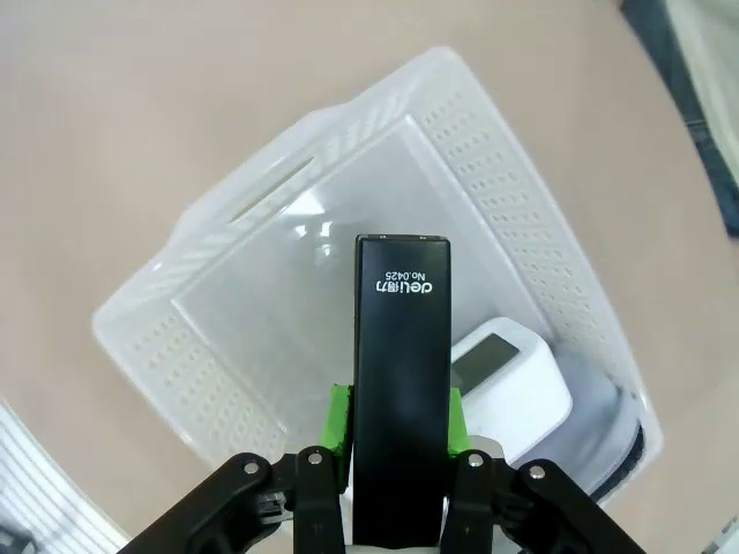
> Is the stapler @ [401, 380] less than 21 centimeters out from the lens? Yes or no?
Yes
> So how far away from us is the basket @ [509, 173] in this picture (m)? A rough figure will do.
Somewhere near 0.20 meters.
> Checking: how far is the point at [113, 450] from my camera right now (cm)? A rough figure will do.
The camera is 25 centimeters from the point at [113, 450].
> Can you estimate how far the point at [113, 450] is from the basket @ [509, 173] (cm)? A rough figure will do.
Just about 32 centimeters.
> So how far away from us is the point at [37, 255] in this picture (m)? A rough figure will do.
Maybe 0.22 meters.
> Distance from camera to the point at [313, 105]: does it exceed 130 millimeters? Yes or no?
Yes
